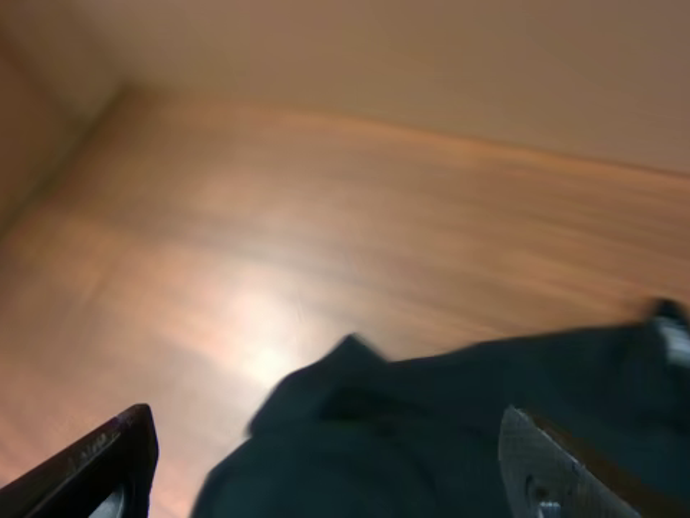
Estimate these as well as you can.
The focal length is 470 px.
Input: fingers to the black fabric at [373, 445] how far
[cm] Format: JSON
Output: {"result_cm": 38.4}
